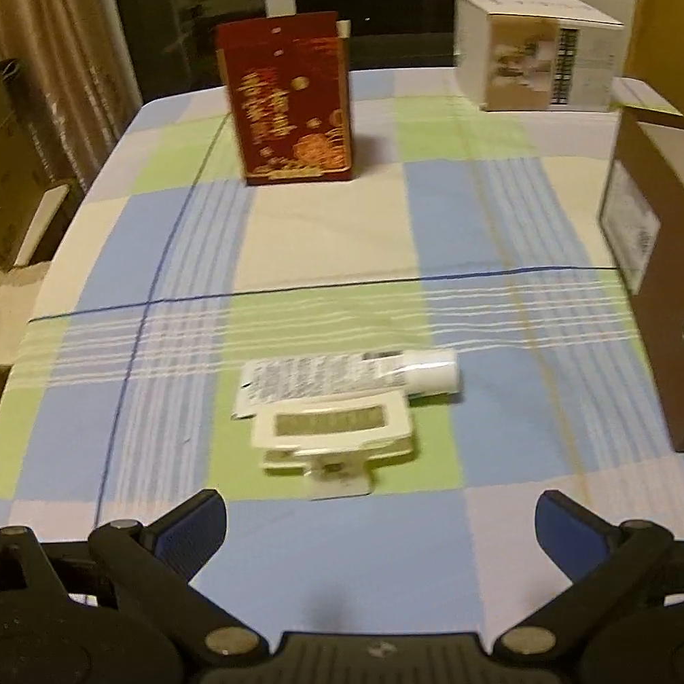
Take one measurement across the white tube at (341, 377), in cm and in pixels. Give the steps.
True size: about 14.3 cm
Edges: (238, 390), (456, 364)
Size in pixels = sqrt((456 - 238)^2 + (390 - 364)^2) = 220 px
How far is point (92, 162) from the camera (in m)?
1.367
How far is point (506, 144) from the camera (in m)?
0.517
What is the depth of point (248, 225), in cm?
43.9
